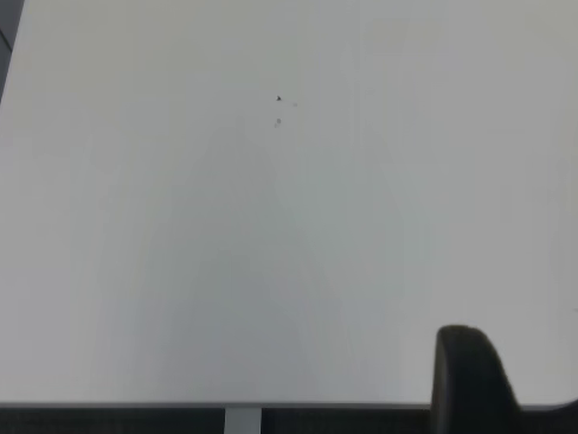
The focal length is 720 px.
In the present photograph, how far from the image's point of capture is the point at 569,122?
1.794 ft

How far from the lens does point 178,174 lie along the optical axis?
544mm

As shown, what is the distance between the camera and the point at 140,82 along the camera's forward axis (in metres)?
0.581

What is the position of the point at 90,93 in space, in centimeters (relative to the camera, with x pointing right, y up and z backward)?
(-15.6, 9.8, -57.9)

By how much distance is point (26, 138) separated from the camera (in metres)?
0.564

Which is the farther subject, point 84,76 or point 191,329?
point 84,76

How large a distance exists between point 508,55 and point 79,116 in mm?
341

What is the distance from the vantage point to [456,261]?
0.504 meters

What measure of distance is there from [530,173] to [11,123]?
39.5 cm

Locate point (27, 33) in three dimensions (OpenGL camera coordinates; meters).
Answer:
(-0.214, 0.151, -0.606)

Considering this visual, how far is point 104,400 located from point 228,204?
15.8 cm

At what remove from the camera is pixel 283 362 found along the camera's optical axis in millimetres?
480

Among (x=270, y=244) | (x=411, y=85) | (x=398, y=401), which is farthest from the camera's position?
(x=411, y=85)

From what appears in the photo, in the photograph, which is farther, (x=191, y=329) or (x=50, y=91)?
(x=50, y=91)

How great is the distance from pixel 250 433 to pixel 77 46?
83.1 cm

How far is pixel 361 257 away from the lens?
0.508 meters

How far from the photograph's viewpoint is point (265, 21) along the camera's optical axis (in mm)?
601

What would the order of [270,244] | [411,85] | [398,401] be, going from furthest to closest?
[411,85]
[270,244]
[398,401]

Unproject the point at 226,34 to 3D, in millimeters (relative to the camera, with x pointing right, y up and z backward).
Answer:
(-51, 149, -597)

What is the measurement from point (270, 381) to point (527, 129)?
268mm

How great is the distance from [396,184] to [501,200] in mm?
76

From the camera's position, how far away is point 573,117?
1.798 ft
